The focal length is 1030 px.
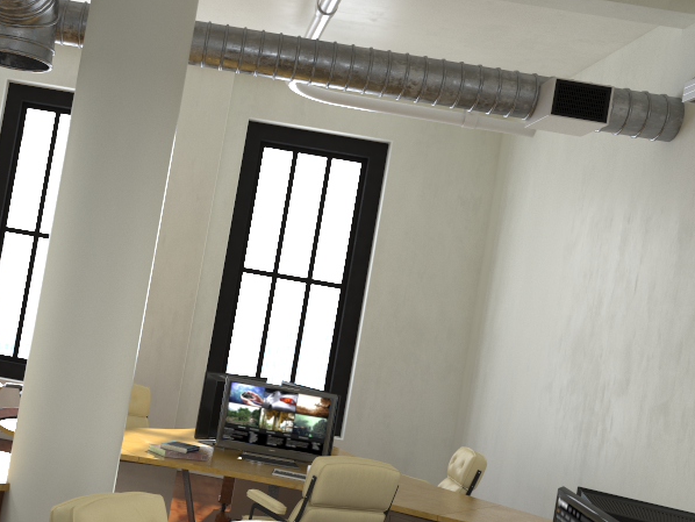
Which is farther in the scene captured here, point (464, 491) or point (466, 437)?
point (466, 437)

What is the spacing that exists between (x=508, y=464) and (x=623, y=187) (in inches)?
111

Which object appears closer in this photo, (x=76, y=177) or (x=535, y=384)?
(x=76, y=177)

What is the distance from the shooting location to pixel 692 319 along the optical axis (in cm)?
718

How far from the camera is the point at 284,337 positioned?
764 inches

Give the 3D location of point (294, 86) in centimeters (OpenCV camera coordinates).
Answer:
(-52, -168, 1006)

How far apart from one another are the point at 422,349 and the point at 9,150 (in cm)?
507

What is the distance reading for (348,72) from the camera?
24.5ft

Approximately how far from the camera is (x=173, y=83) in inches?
190

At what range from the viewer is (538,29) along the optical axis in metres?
8.90

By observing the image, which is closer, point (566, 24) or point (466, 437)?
point (566, 24)

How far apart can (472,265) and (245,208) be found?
99.8 inches

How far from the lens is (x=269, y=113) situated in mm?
11494

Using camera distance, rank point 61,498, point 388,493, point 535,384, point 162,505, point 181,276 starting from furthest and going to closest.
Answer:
point 181,276
point 535,384
point 388,493
point 61,498
point 162,505

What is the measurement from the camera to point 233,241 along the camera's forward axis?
11.5 meters

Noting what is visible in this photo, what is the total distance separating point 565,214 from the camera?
965 centimetres

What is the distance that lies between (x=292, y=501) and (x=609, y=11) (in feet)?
14.6

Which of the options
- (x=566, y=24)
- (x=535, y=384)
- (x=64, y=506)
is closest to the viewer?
(x=64, y=506)

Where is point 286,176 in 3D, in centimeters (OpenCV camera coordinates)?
(-114, -158, 1943)

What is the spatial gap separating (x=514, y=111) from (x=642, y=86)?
4.62 ft

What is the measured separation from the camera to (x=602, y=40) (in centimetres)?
899

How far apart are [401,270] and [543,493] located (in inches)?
133

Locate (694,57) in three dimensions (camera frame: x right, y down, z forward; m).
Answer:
(2.33, -1.40, 7.84)
